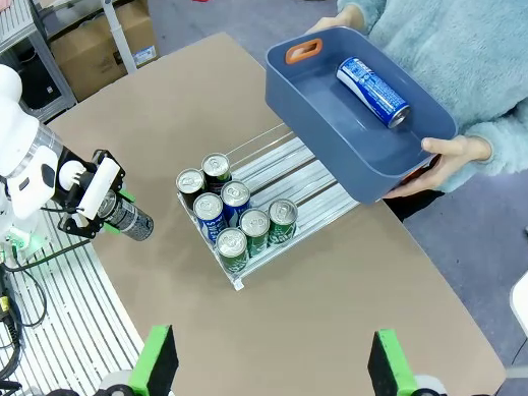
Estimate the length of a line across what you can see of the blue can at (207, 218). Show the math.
Actual size ≈ 4.2 cm
Endpoints: (198, 221), (221, 214)
Size in the image = √((221 - 198)² + (221 - 214)²) = 24 px
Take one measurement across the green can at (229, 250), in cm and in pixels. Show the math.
Actual size ≈ 4.7 cm
Endpoints: (218, 252), (246, 249)
Size in the image = √((246 - 218)² + (252 - 249)²) = 28 px
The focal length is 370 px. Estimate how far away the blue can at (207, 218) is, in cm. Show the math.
Distance = focal length · actual size / size in the image = 370 · 4.2 / 24 = 64.8 cm
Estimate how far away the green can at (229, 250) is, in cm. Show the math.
Distance = focal length · actual size / size in the image = 370 · 4.7 / 28 = 62.1 cm
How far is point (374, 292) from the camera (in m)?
0.720
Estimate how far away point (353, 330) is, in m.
0.694
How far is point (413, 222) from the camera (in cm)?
174.4
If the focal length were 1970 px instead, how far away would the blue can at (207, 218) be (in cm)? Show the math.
Distance = focal length · actual size / size in the image = 1970 · 4.2 / 24 = 344.8 cm
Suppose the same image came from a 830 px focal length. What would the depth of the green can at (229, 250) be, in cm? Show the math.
Distance = focal length · actual size / size in the image = 830 · 4.7 / 28 = 139.3 cm
